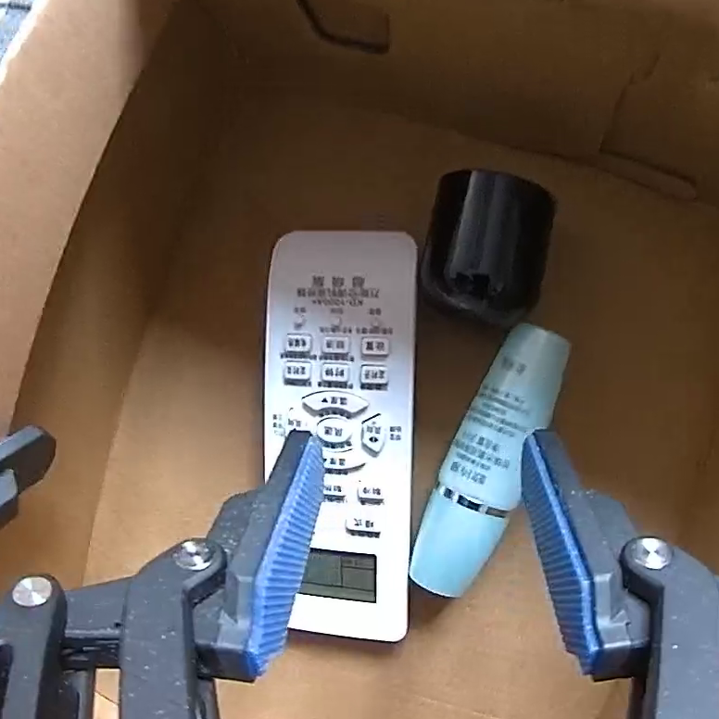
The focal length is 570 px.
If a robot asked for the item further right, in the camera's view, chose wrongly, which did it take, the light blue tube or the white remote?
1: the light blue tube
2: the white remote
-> 2
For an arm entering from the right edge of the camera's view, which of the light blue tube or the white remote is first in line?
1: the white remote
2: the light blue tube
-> 2
